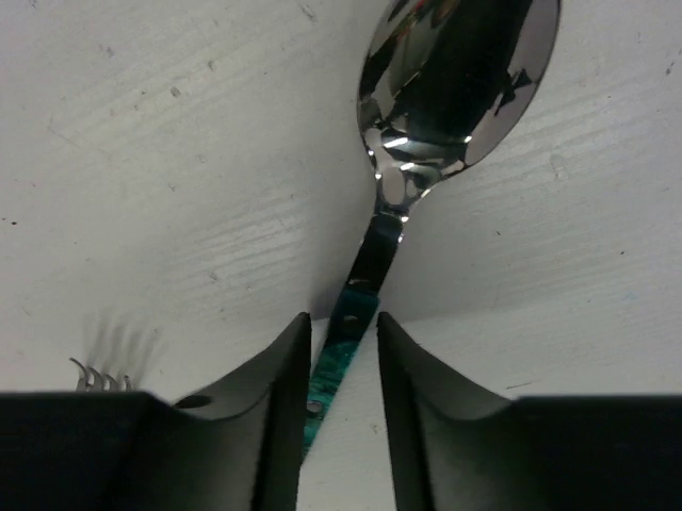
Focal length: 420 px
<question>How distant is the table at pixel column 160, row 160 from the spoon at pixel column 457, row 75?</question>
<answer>0.089 metres</answer>
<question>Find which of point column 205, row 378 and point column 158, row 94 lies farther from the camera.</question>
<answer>Point column 205, row 378</answer>
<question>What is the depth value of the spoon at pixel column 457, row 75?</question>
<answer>0.098 metres</answer>
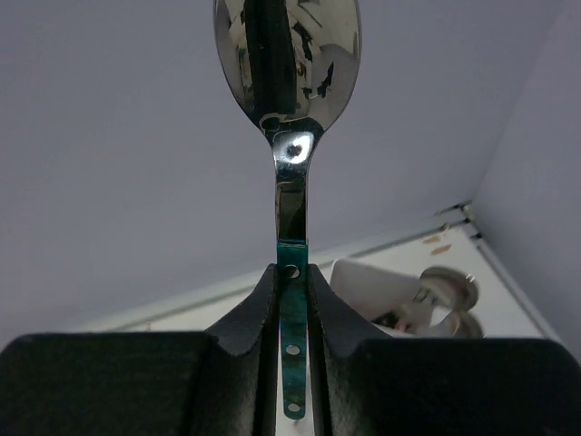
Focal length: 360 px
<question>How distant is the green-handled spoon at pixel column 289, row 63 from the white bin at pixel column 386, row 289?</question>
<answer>0.264 metres</answer>
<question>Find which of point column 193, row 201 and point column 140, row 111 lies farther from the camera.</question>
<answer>Point column 193, row 201</answer>
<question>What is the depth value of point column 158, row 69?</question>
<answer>0.263 metres</answer>
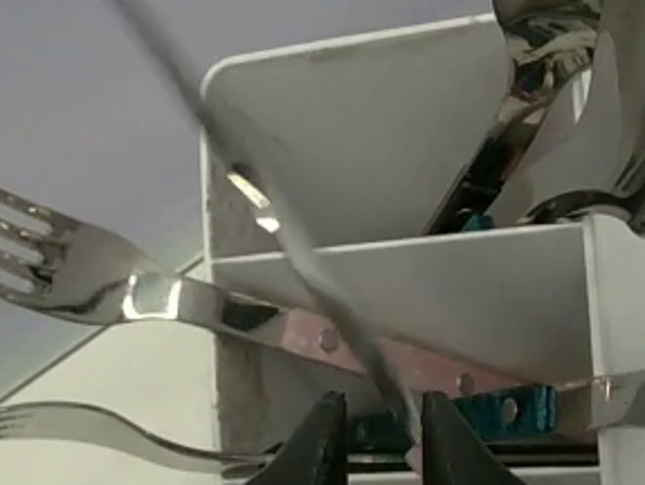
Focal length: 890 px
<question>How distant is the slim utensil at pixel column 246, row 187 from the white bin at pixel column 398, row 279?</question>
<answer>0.052 metres</answer>
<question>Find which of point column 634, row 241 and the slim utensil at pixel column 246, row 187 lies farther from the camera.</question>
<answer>Point column 634, row 241</answer>
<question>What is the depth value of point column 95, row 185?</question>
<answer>0.381 metres</answer>
